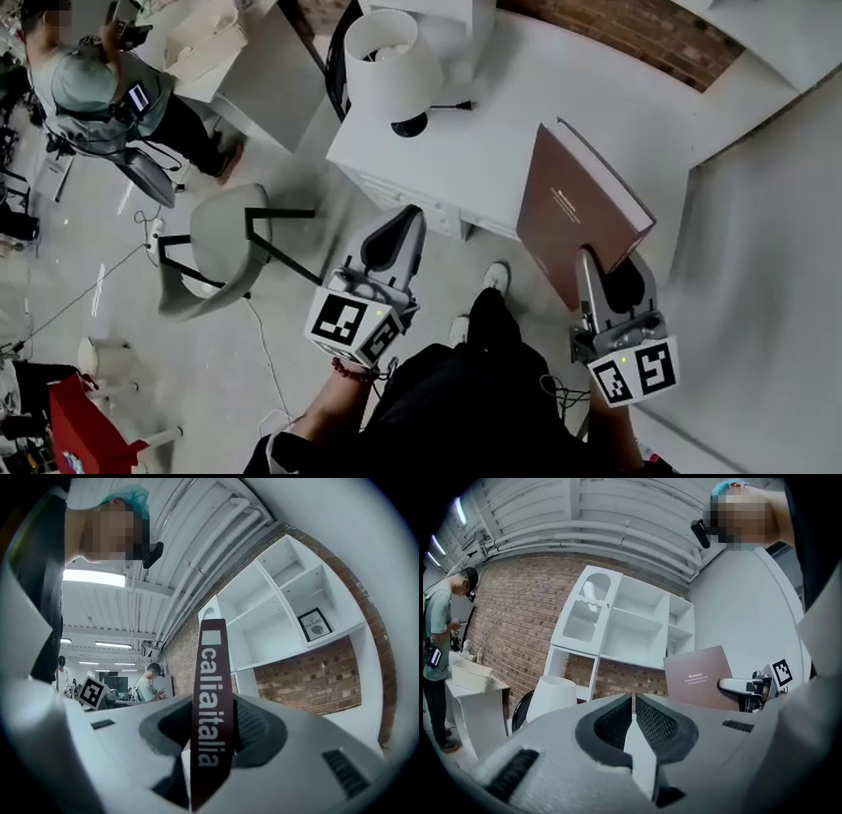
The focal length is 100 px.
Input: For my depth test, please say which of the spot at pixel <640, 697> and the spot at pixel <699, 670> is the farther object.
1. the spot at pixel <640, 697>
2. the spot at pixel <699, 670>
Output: 2
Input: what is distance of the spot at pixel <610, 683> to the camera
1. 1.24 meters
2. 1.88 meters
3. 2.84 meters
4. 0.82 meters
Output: 4
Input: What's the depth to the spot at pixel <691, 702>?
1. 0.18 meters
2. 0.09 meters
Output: 1
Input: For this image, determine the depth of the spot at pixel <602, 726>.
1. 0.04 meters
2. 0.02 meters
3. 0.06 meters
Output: 3
